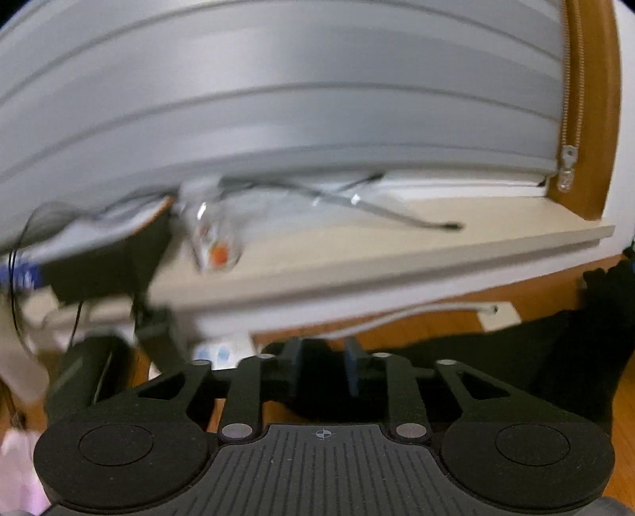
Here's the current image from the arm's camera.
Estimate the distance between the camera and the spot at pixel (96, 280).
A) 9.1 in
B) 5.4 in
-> A
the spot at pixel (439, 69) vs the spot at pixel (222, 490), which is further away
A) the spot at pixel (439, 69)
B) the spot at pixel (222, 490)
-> A
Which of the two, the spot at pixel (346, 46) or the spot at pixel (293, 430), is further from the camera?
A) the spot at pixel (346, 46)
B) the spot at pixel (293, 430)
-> A
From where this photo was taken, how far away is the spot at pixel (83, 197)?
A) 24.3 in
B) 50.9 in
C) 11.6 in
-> C
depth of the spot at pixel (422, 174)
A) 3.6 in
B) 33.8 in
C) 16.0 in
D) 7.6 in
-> C
